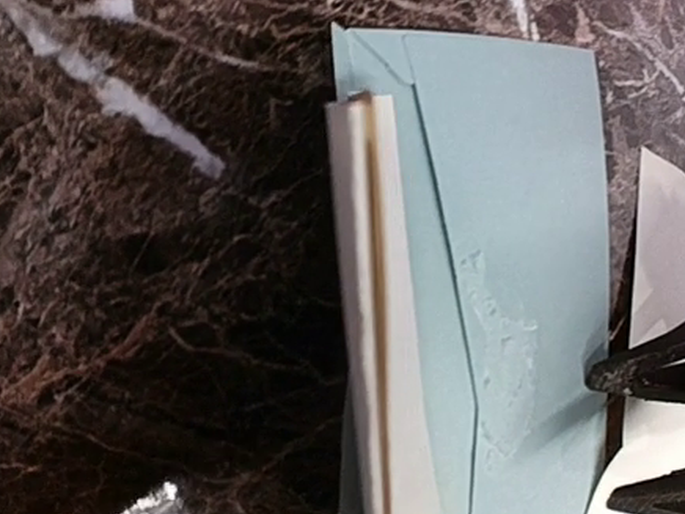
How far back from the lens is the point at (143,184) (cm)? Answer in JSON.
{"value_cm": 10.1}
Tell me the distance from the viewpoint to the point at (280,109). Use cm. Answer in JSON.
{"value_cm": 11.5}
So how far away from us is the point at (432,71) in this picture (cm)? Answer in JSON.
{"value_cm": 13.7}
Estimate the real-world distance between the point at (151,27) and the point at (635,434). Use cm. Answer in JSON.
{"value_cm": 25.8}
Determine the additional camera distance of the point at (489,107) over the point at (151,27). Use cm. Answer in JSON.
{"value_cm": 5.2}
Please determine whether the point at (99,445) is closer to the camera than the point at (635,434). Answer in JSON.
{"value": true}
